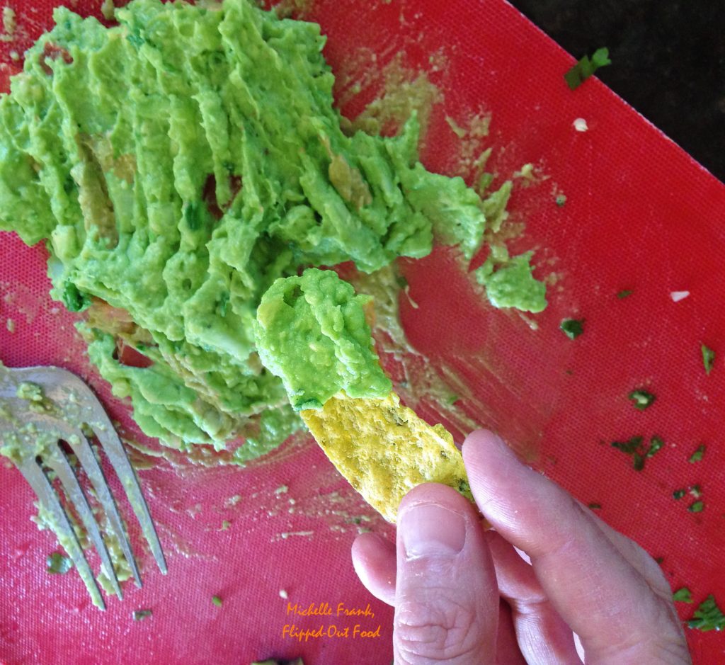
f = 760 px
As for the cilantro flake at (586, 67) and the fork tine at (83, 510), the farther away is the fork tine.
Between pixel (715, 47) and the cilantro flake at (586, 67), the distance is 0.036 m.
The tortilla chip at (386, 449) lies at roughly 0.171 m from the camera.
